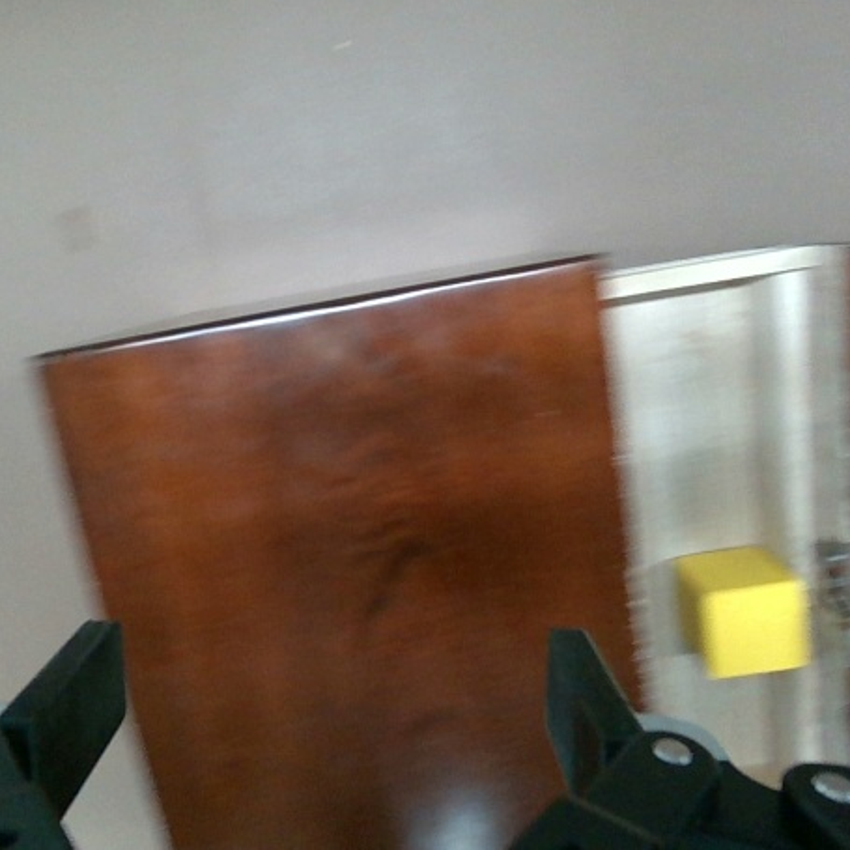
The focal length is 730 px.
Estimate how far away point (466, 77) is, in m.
0.481
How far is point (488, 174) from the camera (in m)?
0.493
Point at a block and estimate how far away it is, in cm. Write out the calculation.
Location: (744, 606)
Edges: (736, 547), (753, 673)
Size in the image = sqrt((753 - 736)^2 + (673 - 547)^2) = 127 px
Real size: about 6.7 cm
Distance = focal length * real size / size in the image = 730 * 6.7 / 127 = 38.5 cm
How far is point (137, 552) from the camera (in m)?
0.343
